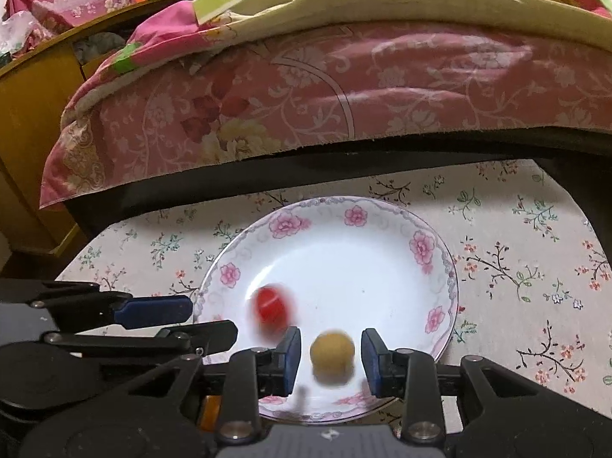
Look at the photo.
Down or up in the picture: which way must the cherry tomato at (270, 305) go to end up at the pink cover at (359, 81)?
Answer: up
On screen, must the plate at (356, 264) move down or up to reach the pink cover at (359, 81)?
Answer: up
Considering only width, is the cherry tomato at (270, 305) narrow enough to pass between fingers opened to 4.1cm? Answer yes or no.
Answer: Yes
